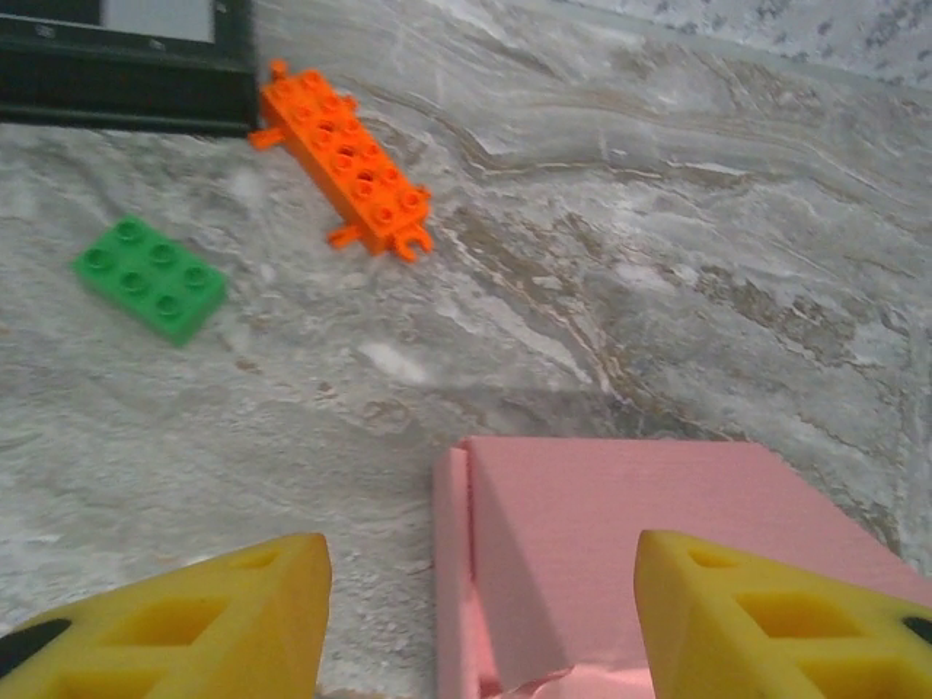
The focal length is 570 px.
Q: What's the spacing between the jaw tips and the studded orange plastic brick seen at (383, 210)?
(A) 14.7 centimeters
(B) 20.9 centimeters
A: (B)
Q: Does the TCP fall short of the green brick seen at (140, 270) after 28 centimeters along its heading?
(A) No
(B) Yes
A: (A)
Q: How far is the green brick seen at (140, 270) from the tool's pointing line, up or down, in the wrist camera image, in cm?
A: Up 0.3 centimeters
Q: Please say if the green brick seen at (140, 270) is on the left or right of the tool.
(A) right
(B) left
A: (B)
